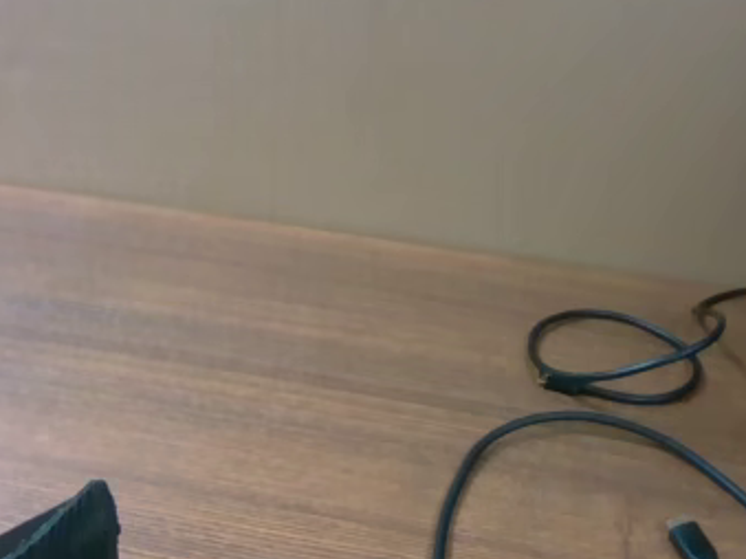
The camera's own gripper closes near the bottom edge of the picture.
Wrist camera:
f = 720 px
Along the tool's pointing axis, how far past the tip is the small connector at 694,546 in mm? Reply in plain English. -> Around 183 mm forward.
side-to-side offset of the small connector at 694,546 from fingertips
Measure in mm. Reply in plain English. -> Roughly 109 mm to the right.
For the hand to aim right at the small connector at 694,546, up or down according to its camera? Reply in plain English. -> Down, in the image.
